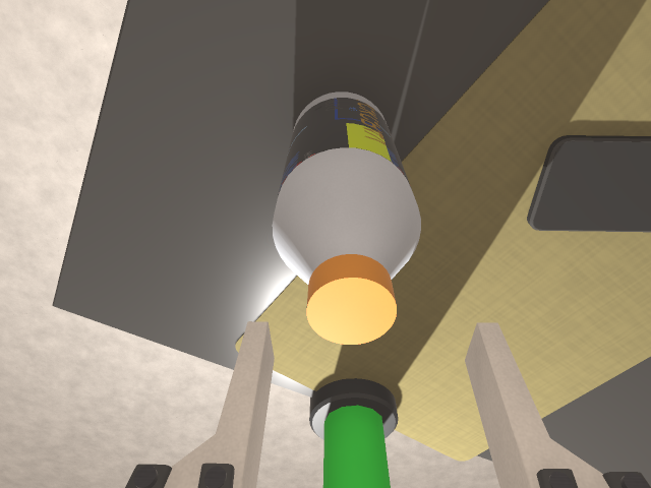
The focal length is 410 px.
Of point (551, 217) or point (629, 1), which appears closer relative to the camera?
point (629, 1)

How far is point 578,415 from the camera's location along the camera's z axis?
0.440m

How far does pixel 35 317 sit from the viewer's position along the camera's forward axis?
4.374 ft

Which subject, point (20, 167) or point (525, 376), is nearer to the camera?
point (525, 376)

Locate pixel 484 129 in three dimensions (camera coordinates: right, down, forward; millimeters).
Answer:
(105, -75, 272)

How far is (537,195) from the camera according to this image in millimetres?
291

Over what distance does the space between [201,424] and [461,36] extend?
5.673 feet

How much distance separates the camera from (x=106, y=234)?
32.1 cm

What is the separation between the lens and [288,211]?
0.166 m

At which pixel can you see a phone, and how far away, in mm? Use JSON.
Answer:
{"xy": [594, 185], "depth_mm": 284}

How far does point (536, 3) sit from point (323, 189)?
182 millimetres

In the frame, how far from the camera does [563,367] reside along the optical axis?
1.305 ft

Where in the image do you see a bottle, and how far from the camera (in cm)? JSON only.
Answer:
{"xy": [346, 217], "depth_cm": 15.2}

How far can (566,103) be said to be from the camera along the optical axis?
262 millimetres

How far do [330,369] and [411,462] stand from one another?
5.383 ft

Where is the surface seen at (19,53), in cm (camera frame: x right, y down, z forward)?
(-66.8, -41.7, 90.3)

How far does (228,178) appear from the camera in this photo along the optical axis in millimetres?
294

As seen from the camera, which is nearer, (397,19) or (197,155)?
(397,19)

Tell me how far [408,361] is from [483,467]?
5.743 ft
